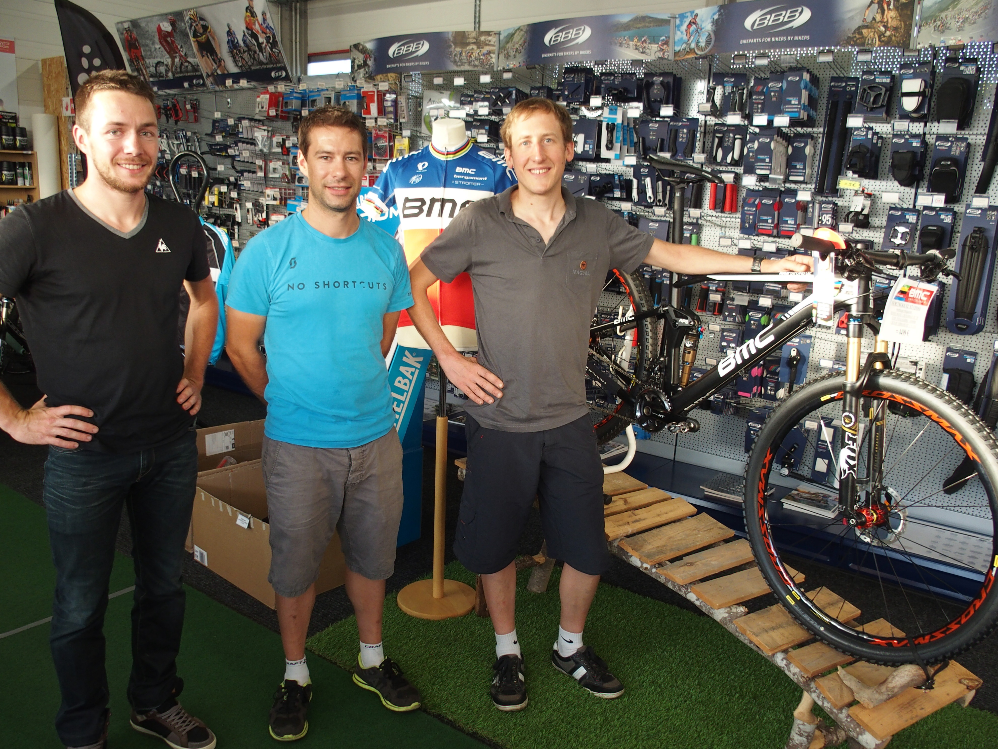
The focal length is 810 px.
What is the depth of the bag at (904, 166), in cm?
335.1
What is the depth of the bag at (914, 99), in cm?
329.9
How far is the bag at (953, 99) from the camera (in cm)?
321.1
